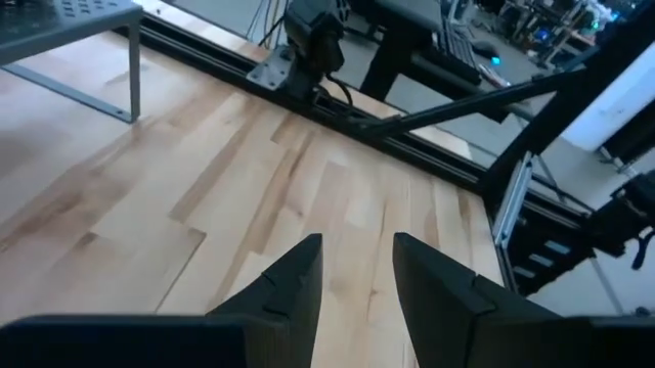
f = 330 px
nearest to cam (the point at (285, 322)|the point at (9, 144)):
point at (285, 322)
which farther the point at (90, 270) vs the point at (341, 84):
point at (341, 84)
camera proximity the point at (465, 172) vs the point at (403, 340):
point at (403, 340)
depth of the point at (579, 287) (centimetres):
190.3
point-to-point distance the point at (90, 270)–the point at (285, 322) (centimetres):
28.1
